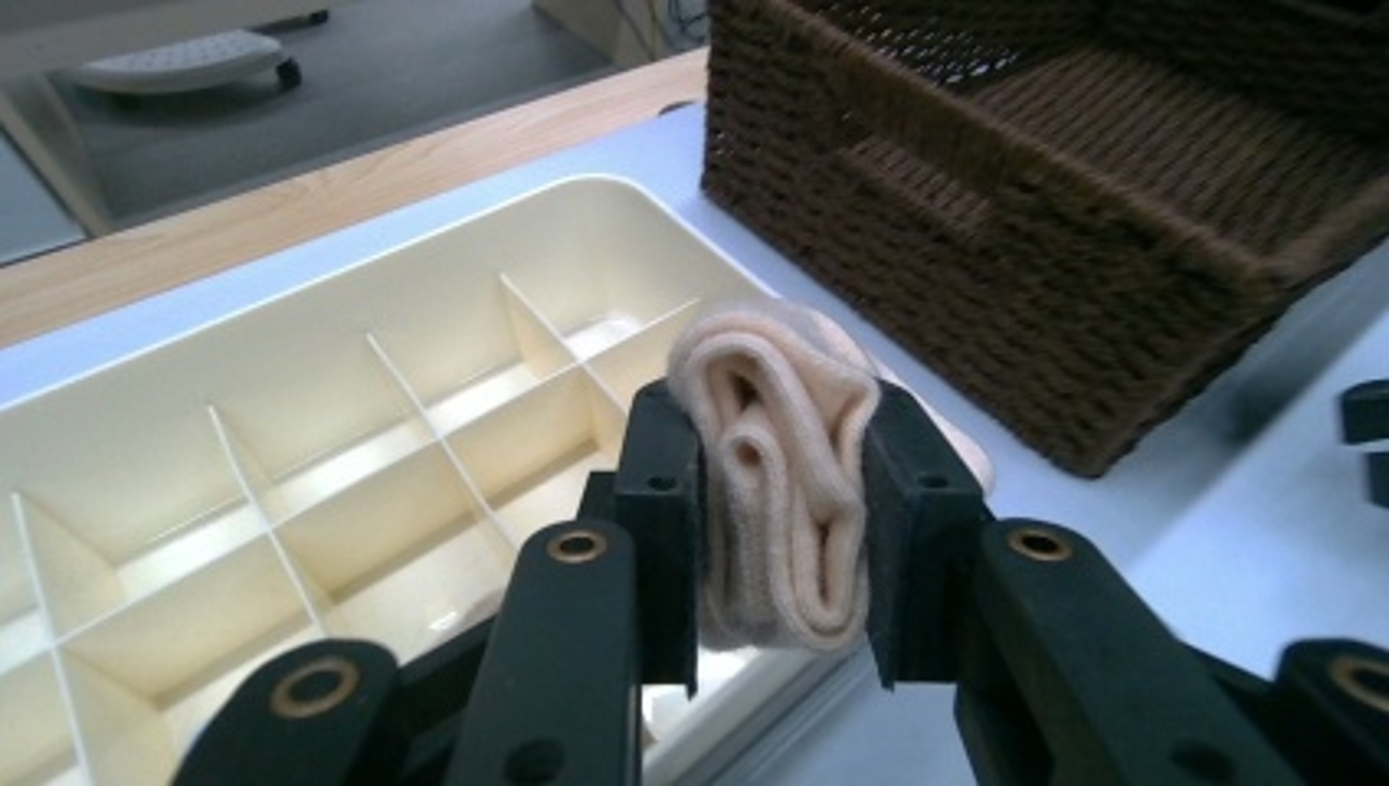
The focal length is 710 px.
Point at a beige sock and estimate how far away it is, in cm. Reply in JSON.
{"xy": [774, 374], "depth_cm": 9.0}
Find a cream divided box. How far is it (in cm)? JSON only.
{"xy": [335, 417], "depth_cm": 27.7}
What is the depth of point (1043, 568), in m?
0.066
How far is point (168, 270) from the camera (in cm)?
38.4
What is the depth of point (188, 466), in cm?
25.1
